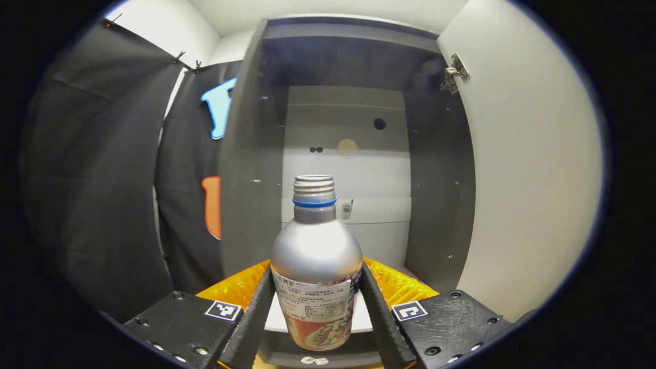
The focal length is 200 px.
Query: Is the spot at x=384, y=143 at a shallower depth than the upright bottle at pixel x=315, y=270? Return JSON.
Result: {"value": false}
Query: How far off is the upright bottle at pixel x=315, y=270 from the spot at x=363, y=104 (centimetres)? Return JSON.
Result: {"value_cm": 53.5}
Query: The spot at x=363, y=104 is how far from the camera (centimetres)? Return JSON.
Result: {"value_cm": 51.3}
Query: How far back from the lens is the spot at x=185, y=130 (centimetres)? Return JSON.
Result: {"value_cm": 66.9}
